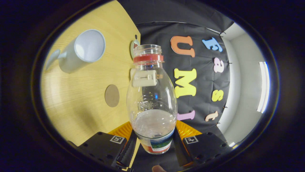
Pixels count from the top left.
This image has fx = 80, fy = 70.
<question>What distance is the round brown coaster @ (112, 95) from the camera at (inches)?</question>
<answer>11.8 inches</answer>
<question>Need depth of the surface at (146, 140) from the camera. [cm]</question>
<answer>9.0 centimeters</answer>
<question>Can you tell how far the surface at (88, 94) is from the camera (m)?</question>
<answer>0.178 meters</answer>
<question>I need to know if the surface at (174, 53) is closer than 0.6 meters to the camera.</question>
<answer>no</answer>
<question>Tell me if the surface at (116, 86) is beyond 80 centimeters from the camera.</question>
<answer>no</answer>
